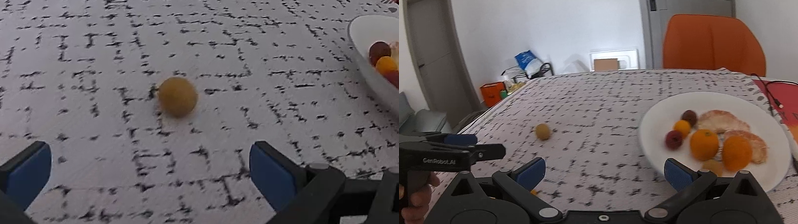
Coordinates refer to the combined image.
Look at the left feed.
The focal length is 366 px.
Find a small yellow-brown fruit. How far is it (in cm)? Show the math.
Position in the image: (178, 96)
Endpoints: (171, 77), (184, 117)
Apparent size = sqrt((184 - 171)**2 + (117 - 77)**2) = 42 px
Physical size ~ 2.8 cm
Depth = focal length * physical size / apparent size = 366 * 2.8 / 42 = 24.4 cm
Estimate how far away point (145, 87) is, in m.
0.264
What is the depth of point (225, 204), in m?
0.189
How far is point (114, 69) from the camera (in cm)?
27.6
